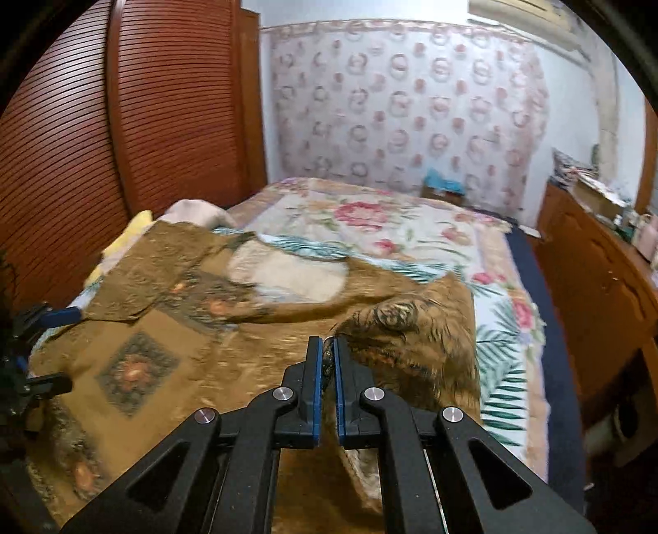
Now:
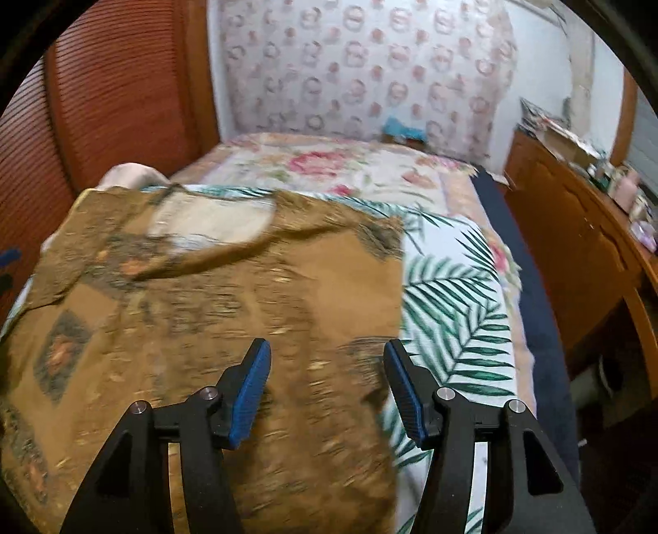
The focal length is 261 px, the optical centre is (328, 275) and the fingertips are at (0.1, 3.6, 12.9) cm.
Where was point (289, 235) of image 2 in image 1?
[363, 300]
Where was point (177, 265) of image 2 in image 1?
[268, 314]
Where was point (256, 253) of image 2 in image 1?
[336, 313]
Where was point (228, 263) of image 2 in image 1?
[314, 319]
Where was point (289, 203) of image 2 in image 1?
[360, 271]
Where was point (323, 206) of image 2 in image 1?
[388, 275]
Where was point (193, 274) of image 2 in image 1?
[283, 324]
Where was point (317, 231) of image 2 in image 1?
[385, 298]
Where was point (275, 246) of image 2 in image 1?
[352, 308]
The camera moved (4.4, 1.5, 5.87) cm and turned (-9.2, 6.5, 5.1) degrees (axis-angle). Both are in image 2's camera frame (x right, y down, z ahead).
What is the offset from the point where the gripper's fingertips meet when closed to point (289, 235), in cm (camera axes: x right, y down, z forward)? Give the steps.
In image 1: (363, 300)
Lens distortion: small
Without the rotation = (363, 300) rotated by (9.2, -6.5, -5.1) degrees = (333, 256)
Shift in x = 333 - 289 = 44 px
Pixels from centre = 333 - 328 = 5 px
Depth = (focal length * move right - pixels from centre * move ahead) / shift = (261 * 4.4 - 5 * 5.87) / 44 = (1148.4 - 29.35) / 44 = 1119.05 / 44 = 25.4 cm
Right of the camera = (x - centre x) * depth / focal length = (289 - 328) * 25.4 / 261 = -3.8 cm
Down from the camera = (y - centre y) * depth / focal length = (235 - 275) * 25.4 / 261 = -3.9 cm
From the fingertips = (right, down, depth) - fingertips = (-3.8, -3.9, 25.4) - (0.1, 3.6, 12.9) = (-3.9, -7.5, 12.5) cm
Between the fingers? no
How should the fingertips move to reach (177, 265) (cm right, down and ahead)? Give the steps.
In image 1: (268, 314)
Lens distortion: too large to triangulate
Depth: about 22.2 cm
Right of the camera: about -14.6 cm
Down from the camera: about -1.0 cm
From the fingertips = (right, down, depth) - fingertips = (-14.6, -1.0, 22.2) - (0.1, 3.6, 12.9) = (-14.7, -4.6, 9.3) cm
Between the fingers? no
